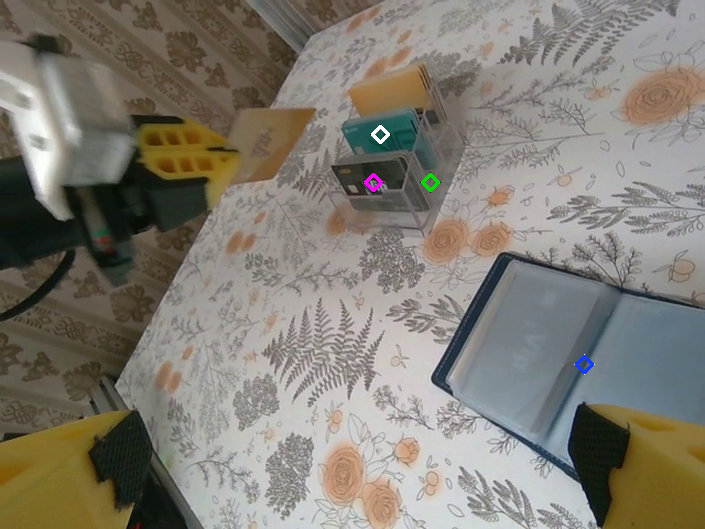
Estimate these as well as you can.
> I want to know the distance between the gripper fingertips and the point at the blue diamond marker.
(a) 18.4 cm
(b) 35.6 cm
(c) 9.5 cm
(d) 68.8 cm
a
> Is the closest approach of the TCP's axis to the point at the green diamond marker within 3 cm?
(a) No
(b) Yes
a
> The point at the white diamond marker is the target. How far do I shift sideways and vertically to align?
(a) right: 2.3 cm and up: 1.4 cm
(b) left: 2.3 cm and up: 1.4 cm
a
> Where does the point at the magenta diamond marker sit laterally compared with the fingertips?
Right: 1.7 cm
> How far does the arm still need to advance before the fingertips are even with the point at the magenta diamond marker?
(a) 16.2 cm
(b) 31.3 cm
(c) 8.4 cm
b
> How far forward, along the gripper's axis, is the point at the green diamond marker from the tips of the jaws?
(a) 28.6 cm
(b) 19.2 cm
a
